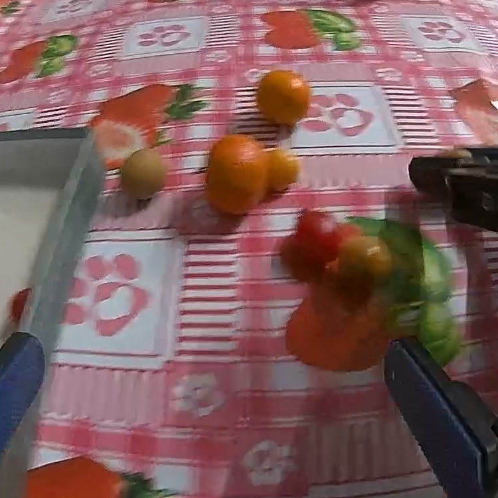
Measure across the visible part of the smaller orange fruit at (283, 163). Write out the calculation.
Physical size ≈ 2.1 cm
Edge pixels: (283, 148), (284, 189)
Size in pixels = sqrt((284 - 283)^2 + (189 - 148)^2) = 41 px
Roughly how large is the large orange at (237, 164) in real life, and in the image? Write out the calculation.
Physical size ≈ 3.7 cm
Edge pixels: (233, 213), (240, 135)
Size in pixels = sqrt((240 - 233)^2 + (213 - 135)^2) = 78 px
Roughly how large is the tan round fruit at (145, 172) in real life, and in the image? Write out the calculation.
Physical size ≈ 2.6 cm
Edge pixels: (125, 193), (161, 157)
Size in pixels = sqrt((161 - 125)^2 + (193 - 157)^2) = 51 px
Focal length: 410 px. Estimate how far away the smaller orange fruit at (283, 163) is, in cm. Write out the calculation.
Distance = focal length * physical size / size in pixels = 410 * 2.1 / 41 = 21.0 cm
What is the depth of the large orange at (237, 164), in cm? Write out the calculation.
Distance = focal length * physical size / size in pixels = 410 * 3.7 / 78 = 19.4 cm
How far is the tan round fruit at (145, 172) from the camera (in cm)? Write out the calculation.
Distance = focal length * physical size / size in pixels = 410 * 2.6 / 51 = 20.9 cm
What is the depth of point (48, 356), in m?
0.17
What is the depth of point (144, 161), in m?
0.21
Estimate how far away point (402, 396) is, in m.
0.10
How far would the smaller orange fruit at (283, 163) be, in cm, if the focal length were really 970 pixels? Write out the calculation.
Distance = focal length * physical size / size in pixels = 970 * 2.1 / 41 = 49.7 cm
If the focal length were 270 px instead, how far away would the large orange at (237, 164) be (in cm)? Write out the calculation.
Distance = focal length * physical size / size in pixels = 270 * 3.7 / 78 = 12.8 cm
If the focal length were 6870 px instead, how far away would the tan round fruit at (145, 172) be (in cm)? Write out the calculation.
Distance = focal length * physical size / size in pixels = 6870 * 2.6 / 51 = 350.2 cm
